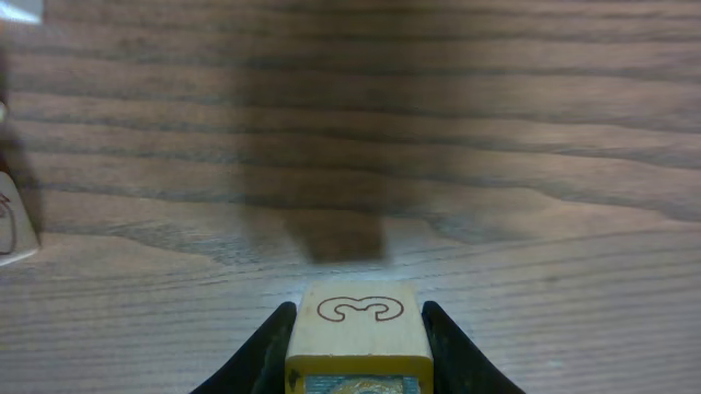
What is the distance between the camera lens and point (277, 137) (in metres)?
0.124

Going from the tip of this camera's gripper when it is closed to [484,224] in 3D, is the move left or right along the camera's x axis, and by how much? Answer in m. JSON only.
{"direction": "right", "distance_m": 0.050}

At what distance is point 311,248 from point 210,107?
6.1 cm

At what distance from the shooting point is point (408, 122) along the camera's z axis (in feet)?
0.416

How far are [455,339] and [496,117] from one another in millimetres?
87

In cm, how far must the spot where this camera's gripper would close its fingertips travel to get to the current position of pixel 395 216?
4.8

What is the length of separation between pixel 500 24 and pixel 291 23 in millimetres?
73

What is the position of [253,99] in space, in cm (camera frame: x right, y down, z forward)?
(-3.4, -3.4, 12.2)

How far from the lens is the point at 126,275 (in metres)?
0.127

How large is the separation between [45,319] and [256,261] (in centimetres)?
7.9

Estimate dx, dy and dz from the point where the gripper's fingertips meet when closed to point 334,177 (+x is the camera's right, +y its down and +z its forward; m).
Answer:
(-0.006, -0.041, 0.032)

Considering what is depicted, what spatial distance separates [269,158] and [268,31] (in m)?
0.043

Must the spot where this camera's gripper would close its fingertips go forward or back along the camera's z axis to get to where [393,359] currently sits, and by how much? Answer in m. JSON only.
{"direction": "back", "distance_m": 0.024}

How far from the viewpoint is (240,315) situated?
13.2 cm

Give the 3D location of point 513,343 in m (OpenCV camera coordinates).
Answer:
(0.064, 0.058, 0.141)

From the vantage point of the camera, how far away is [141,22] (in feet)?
0.383

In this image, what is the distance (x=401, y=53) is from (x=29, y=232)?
0.142m

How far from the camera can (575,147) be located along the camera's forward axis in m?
0.132

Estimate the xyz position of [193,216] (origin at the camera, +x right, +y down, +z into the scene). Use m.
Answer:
(-0.057, 0.007, 0.126)

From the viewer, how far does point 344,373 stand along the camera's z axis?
72 mm

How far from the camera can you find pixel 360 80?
12.4 cm

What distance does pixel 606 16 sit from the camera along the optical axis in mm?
126
